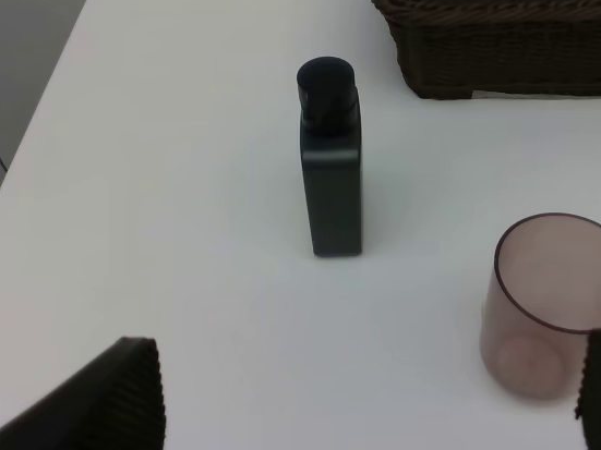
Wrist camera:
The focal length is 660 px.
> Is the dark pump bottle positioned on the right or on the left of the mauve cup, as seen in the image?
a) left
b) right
a)
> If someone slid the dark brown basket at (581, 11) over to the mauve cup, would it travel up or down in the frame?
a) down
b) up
a)
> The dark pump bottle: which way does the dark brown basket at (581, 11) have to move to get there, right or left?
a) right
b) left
b)
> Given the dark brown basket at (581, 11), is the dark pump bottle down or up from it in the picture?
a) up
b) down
b)
